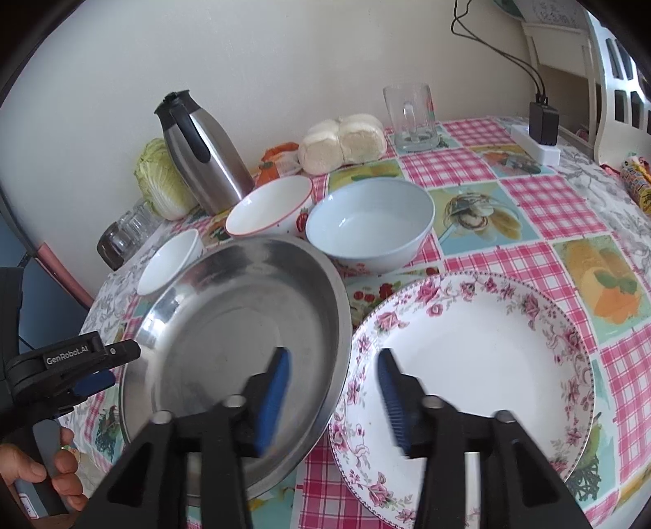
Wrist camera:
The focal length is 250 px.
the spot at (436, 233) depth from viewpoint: 24 cm
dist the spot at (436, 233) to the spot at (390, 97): 26 cm
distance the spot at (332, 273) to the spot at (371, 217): 10 cm
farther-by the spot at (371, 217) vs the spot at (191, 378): 6 cm
